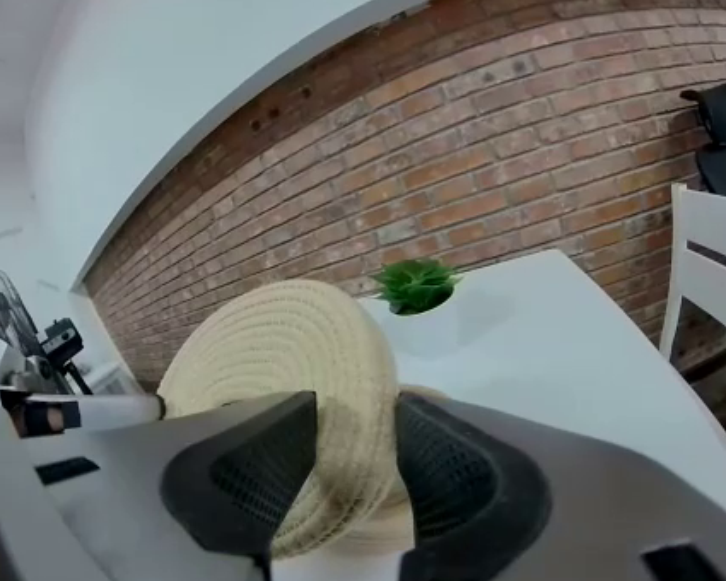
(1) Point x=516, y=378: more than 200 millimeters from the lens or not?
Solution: Yes
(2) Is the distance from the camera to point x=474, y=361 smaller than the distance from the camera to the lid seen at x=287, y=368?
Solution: No
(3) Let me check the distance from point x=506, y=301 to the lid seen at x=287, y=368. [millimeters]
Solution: 461 millimeters
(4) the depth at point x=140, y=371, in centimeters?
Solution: 181.8 centimeters
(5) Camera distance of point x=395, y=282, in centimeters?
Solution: 39.9 centimeters
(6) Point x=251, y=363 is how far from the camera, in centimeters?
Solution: 14.6 centimeters
